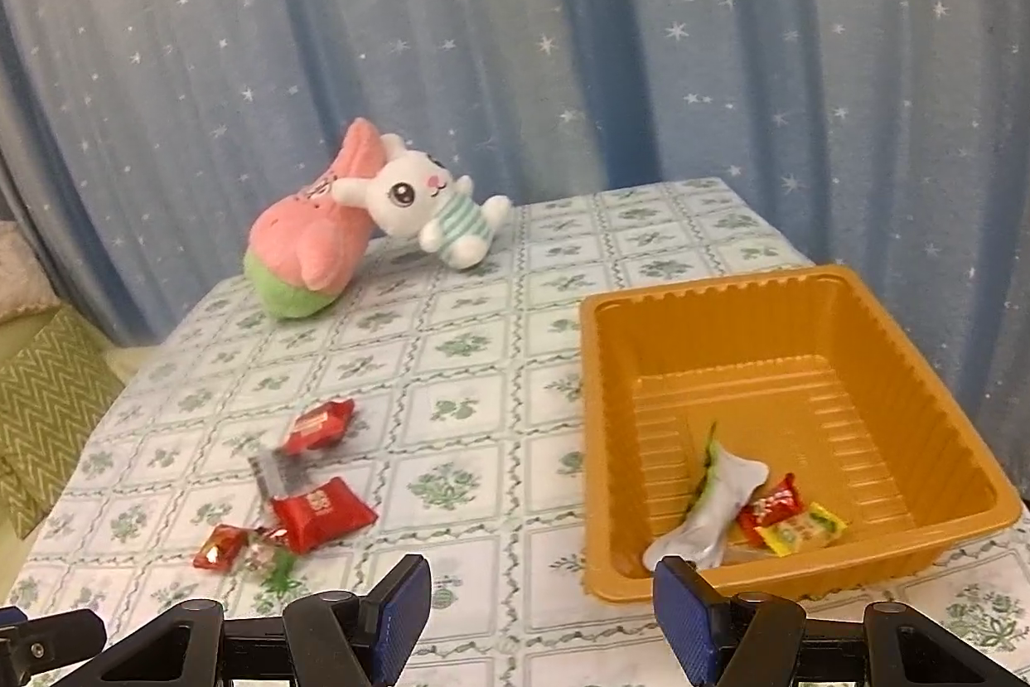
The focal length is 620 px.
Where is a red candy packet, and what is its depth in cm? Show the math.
Position in the image: (325, 514)
Edges: (314, 488), (335, 538)
Span in the image = √((335 - 314)² + (538 - 488)²) = 54 px
Physical span ≈ 3.6 cm
Distance from the camera = focal length × physical span / span in the image = 620 × 3.6 / 54 = 41.3 cm
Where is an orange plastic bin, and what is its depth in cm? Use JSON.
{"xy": [803, 372], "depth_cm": 44.5}
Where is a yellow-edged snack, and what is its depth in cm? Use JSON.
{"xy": [813, 529], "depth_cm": 31.4}
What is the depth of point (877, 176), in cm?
78.4
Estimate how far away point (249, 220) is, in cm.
105.1
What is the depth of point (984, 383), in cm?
98.7
